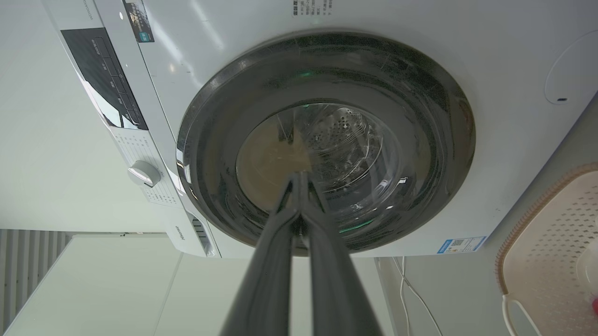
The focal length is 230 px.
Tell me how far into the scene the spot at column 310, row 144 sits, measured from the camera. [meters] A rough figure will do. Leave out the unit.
0.45
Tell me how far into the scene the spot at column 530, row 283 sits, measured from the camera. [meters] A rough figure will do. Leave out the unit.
0.41
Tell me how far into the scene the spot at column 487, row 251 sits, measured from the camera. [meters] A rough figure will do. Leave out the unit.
0.62
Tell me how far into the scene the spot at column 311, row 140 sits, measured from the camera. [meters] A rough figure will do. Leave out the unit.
0.44
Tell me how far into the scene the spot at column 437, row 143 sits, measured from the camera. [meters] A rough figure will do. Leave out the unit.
0.36
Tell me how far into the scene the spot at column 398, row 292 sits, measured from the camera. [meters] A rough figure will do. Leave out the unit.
1.23
